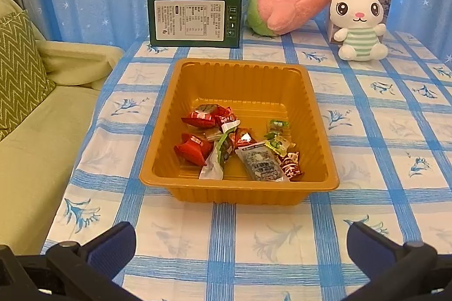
If the green box near 193,8 were slid to the orange plastic tray near 261,92, which way would it move in the image, down or up?
=> down
From the viewpoint of the camera, is the zigzag cushion near 5,82 to the right or left of the green box near 193,8?
=> left
Going by the picture alone, is the zigzag cushion near 5,82 up or down from the green box near 193,8? One word.
=> down
Moving the zigzag cushion near 5,82 so it sits at the orange plastic tray near 261,92: farther from the camera, or closer to the camera?
=> closer
